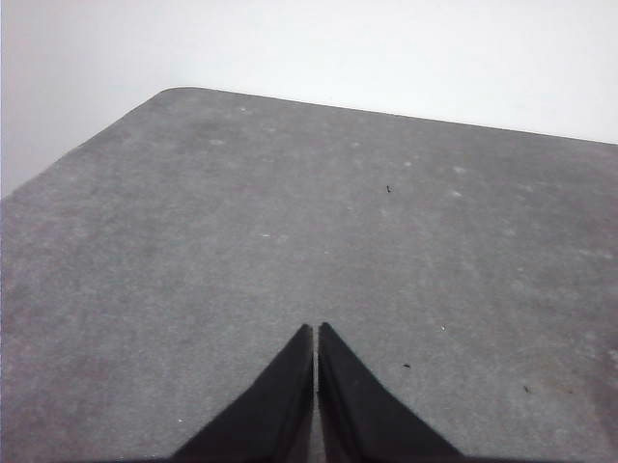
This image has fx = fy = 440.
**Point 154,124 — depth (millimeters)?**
557 millimeters

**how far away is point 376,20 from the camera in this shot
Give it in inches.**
25.0 inches

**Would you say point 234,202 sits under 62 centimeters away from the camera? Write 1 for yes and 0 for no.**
1

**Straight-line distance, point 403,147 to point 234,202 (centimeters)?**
27.5 centimeters

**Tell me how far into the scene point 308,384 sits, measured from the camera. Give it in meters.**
0.104 meters

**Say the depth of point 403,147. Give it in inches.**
23.2 inches

